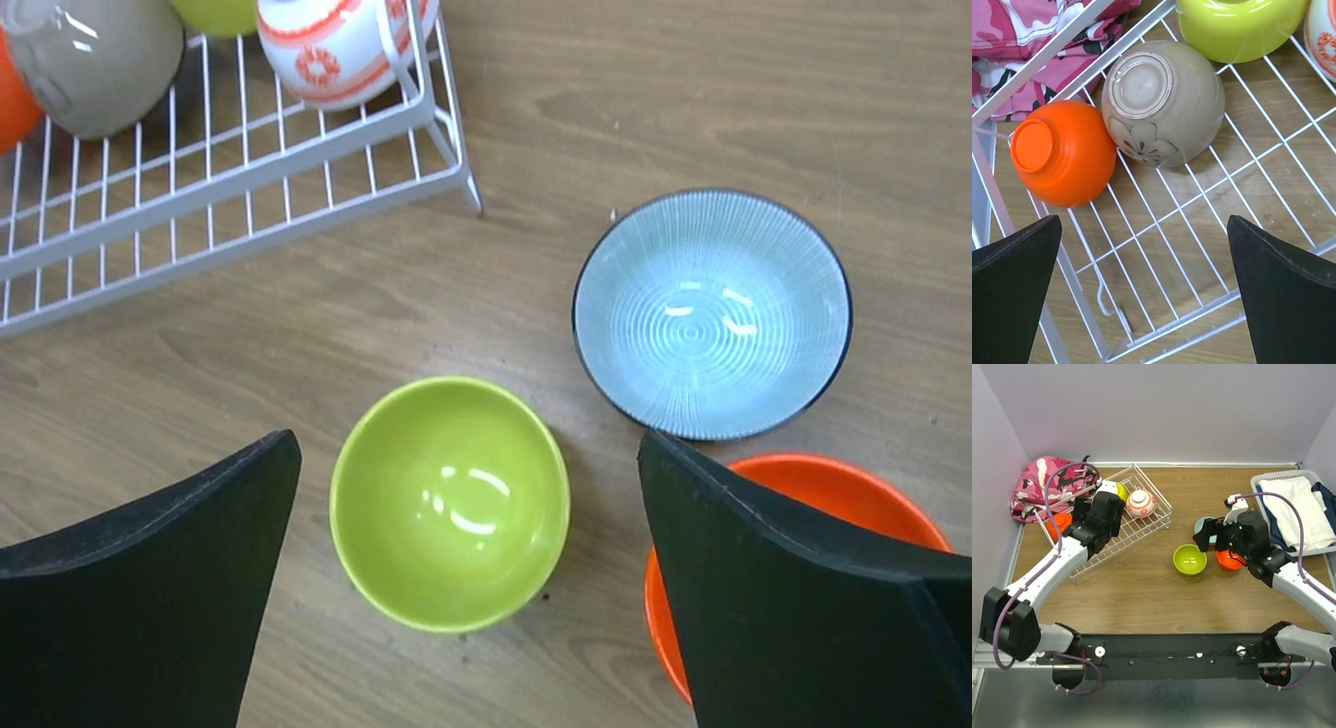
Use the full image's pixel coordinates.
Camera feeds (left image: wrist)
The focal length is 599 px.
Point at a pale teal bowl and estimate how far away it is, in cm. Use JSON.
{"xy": [711, 311], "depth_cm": 29.2}
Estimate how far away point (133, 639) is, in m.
0.08
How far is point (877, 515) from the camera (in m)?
0.23
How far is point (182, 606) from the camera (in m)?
0.09
